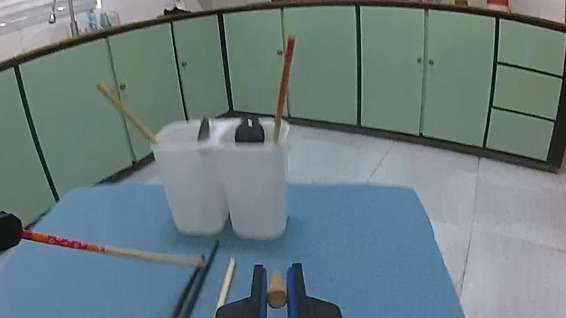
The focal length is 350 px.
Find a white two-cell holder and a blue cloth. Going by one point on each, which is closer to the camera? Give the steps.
White two-cell holder: pixel (186, 167), depth ≈ 36.5 cm
Blue cloth: pixel (59, 311), depth ≈ 30.9 cm
Compare the depths: 30.9 < 36.5
Closer to the camera: blue cloth
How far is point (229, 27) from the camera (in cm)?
208.5
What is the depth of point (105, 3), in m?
1.835
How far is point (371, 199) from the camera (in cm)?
46.4
